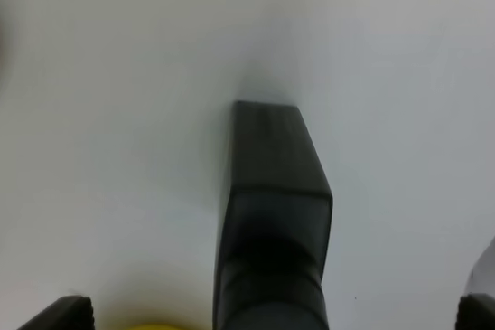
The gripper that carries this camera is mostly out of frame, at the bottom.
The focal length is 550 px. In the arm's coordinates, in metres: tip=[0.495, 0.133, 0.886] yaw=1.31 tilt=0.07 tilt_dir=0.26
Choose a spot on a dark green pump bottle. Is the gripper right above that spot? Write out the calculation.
Dark green pump bottle: at (277, 160)
Going straight down, the gripper lands at: (264, 211)
Offset right in the image ≈ 0.006 m
Offset up in the image ≈ 0.005 m
Image right, in the arm's axes = (cos(yaw), sin(yaw)) = (cos(1.31), sin(1.31)) = (0.258, 0.966)
Image up, in the arm's axes = (-sin(yaw), cos(yaw)) = (-0.966, 0.258)
Move = offset right × image right + offset up × image up = 0.006 × (0.258, 0.966) + 0.005 × (-0.966, 0.258) = (-0.003, 0.007) m
Target = tip + move = (0.495, 0.133) + (-0.003, 0.007) = (0.492, 0.140) m
Length of the move = √((-0.003)² + 0.007²) = 0.008 m
Lined up (within 0.02 m)? 0.008 < 0.02, so yes
